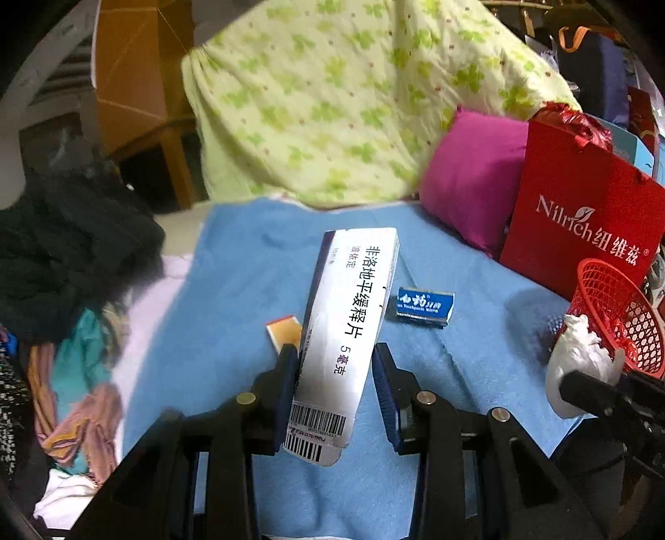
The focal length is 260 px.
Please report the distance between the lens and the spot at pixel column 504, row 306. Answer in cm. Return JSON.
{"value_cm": 38.8}

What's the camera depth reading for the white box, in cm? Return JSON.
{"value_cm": 11.0}

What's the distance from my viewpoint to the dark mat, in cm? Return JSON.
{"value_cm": null}

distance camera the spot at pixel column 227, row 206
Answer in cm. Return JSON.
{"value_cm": 71.6}

